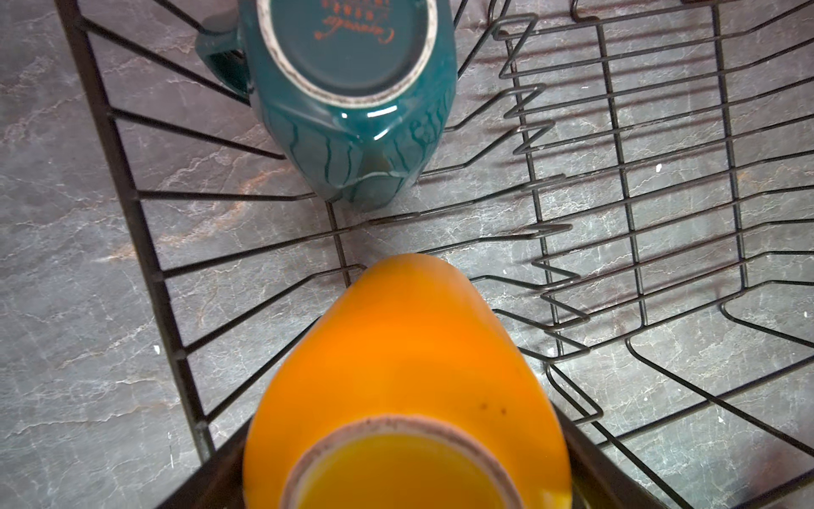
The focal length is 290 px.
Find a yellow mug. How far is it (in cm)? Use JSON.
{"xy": [405, 414], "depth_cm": 5.7}
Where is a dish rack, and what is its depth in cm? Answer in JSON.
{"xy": [710, 278], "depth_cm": 27.4}
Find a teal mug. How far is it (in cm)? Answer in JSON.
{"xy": [343, 69], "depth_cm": 7.6}
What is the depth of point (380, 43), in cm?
7.6
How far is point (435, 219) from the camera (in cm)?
22.4
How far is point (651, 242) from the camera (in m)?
0.260
